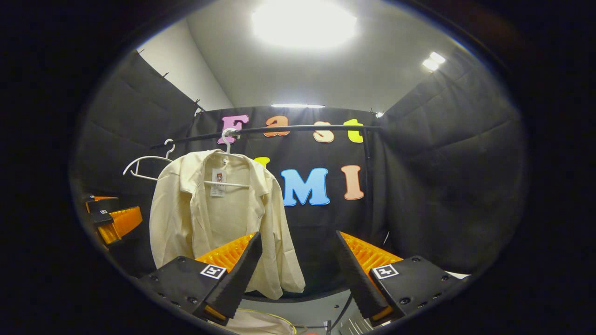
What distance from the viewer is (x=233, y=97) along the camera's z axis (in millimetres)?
2322

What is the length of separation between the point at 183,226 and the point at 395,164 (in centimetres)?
119.4

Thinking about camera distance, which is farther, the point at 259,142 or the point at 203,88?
the point at 203,88

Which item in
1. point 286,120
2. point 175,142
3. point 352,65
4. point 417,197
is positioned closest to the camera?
point 175,142

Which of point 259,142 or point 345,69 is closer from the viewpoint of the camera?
point 259,142

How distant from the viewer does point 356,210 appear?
1.001 m

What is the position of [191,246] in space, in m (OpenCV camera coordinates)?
(-0.258, 0.207, 0.245)

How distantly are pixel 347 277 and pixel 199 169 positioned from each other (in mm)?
372

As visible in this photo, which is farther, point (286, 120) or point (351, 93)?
point (351, 93)

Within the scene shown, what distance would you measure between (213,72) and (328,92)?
2020mm

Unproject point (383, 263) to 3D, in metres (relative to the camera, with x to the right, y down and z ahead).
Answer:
(0.062, 0.076, 0.075)

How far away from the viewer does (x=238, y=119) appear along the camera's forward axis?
1.166 metres

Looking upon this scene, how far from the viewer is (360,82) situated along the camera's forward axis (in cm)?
187.5

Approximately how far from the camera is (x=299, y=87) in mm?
2160

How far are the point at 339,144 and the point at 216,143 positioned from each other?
1028 mm

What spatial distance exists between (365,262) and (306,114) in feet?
4.327

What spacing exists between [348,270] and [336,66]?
2.432 meters

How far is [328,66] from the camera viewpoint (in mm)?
1641

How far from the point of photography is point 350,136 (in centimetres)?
117.6

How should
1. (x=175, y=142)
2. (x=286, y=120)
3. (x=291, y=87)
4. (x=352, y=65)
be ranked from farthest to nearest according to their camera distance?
(x=291, y=87), (x=352, y=65), (x=286, y=120), (x=175, y=142)

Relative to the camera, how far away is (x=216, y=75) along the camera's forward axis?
1677 millimetres

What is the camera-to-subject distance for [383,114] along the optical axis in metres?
1.027

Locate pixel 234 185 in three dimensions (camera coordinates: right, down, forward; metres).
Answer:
(-0.184, 0.046, 0.398)
